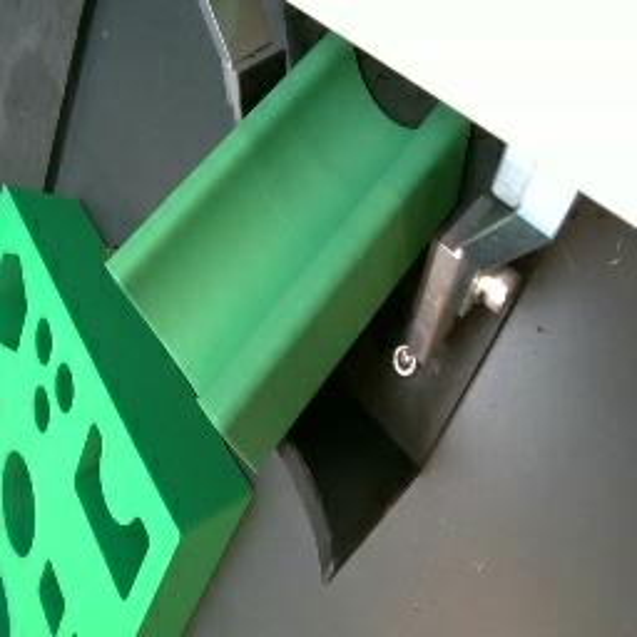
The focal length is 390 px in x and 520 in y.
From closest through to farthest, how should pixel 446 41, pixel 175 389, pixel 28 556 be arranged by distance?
pixel 446 41
pixel 175 389
pixel 28 556

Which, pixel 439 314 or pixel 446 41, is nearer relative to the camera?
pixel 446 41

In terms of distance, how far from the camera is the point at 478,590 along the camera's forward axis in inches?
5.86

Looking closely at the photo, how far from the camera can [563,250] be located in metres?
0.13

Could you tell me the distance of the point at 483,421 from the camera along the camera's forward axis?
14.7 cm

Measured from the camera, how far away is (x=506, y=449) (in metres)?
0.14

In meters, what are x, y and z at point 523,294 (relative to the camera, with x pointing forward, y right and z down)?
(0.139, 0.076, -0.007)

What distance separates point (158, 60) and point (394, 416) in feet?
0.73

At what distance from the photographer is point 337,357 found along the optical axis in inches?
4.77

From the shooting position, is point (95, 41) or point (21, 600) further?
point (95, 41)

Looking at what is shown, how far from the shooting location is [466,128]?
119mm

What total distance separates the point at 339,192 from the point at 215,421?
7.4 centimetres

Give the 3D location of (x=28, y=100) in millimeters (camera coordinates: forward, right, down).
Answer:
(295, -216, -127)

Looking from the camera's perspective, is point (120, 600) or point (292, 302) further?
point (120, 600)

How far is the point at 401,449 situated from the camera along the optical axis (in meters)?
0.16

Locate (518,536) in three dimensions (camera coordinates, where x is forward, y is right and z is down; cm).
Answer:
(14.1, 7.6, 5.9)

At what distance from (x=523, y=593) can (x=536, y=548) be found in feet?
0.05

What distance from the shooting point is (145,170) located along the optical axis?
0.26 m

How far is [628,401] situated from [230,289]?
5.13 inches

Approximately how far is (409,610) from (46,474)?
216 millimetres

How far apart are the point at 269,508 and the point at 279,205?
0.13 m

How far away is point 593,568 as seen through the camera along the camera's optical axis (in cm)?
12.9

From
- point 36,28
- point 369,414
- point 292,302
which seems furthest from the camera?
point 36,28
